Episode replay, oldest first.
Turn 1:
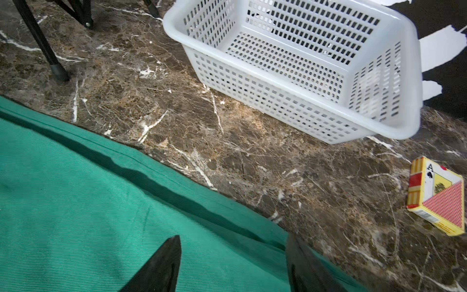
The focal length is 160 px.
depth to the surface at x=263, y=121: 0.298 m.
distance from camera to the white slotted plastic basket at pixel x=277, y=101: 0.240 m.
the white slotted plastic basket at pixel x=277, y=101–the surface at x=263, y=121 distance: 0.061 m.
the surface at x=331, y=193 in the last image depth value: 0.256 m.
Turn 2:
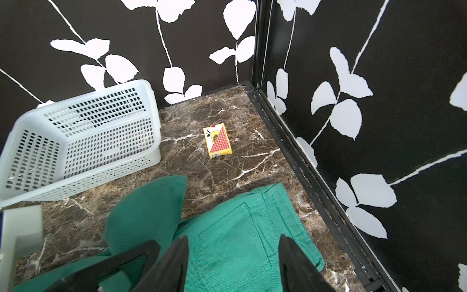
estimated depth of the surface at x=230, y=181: 0.430 m.
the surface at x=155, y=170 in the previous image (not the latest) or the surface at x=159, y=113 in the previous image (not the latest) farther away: The surface at x=159, y=113 in the previous image (not the latest).
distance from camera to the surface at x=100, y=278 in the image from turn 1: 0.175 m.
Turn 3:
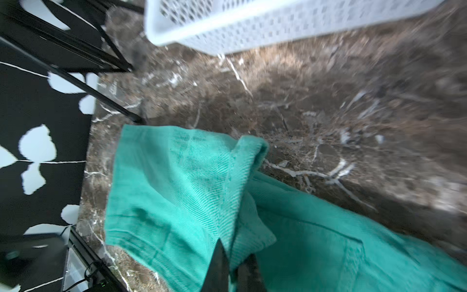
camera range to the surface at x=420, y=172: 0.155 m.
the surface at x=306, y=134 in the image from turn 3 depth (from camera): 0.209 m.
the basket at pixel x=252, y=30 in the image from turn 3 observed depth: 0.190 m.
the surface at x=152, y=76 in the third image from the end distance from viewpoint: 0.303 m.
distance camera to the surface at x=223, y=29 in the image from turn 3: 0.185 m.
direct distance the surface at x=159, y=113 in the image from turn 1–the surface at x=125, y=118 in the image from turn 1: 0.053 m.
